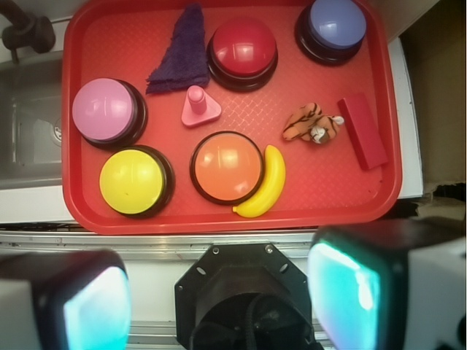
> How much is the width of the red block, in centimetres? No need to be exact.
Approximately 3 centimeters.
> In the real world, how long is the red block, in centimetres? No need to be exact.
Approximately 9 centimeters.
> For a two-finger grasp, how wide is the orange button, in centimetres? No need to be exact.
Approximately 8 centimeters.
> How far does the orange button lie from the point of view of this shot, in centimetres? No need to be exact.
Approximately 26 centimeters.
